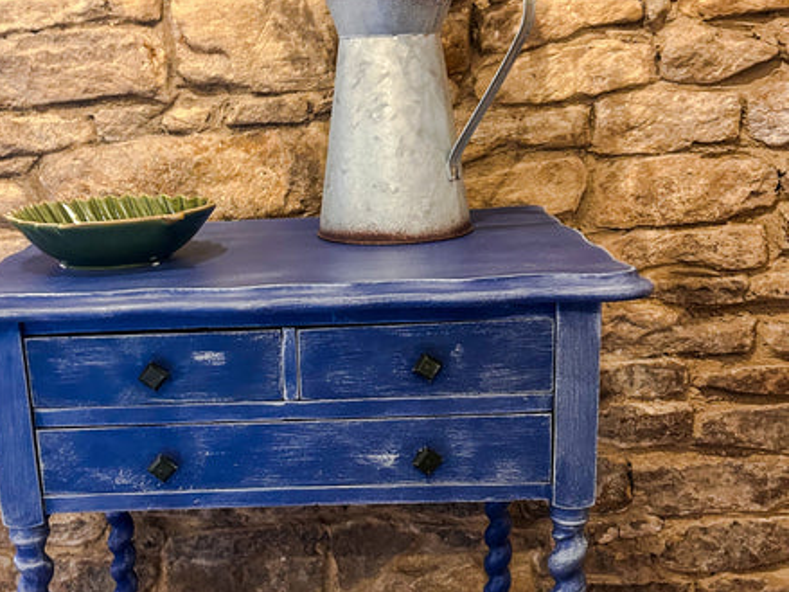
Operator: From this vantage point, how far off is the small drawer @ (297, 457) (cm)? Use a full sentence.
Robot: In this image, the depth of the small drawer @ (297, 457) is roughly 107.5 centimetres.
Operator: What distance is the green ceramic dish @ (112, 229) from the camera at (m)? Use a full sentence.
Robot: The green ceramic dish @ (112, 229) appears at a camera distance of 1.065 metres.
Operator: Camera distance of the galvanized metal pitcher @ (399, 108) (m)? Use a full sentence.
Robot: Seen from the camera, the galvanized metal pitcher @ (399, 108) lies at a depth of 1.133 metres.
